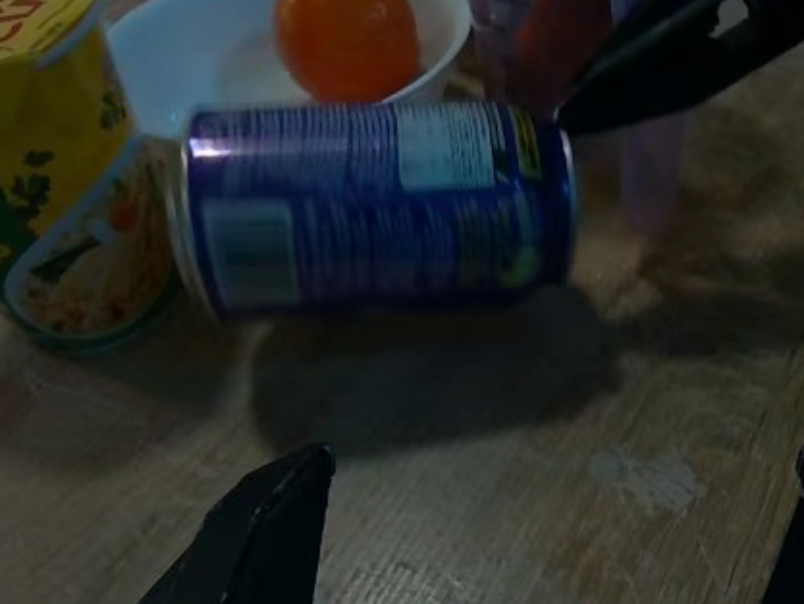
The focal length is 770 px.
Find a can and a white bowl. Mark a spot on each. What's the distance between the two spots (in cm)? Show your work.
Can: at (365, 205), depth ≈ 22.1 cm
White bowl: at (193, 47), depth ≈ 36.2 cm
Difference across the image ≈ 15.4 cm
Depth difference = 36.2 - 22.1 = 14.1 cm
Total distance = √(difference across the image² + depth difference²) = √(15.4² + 14.1²) = 20.9 cm
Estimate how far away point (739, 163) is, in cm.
33.8
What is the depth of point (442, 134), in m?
0.23
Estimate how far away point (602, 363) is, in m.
0.27
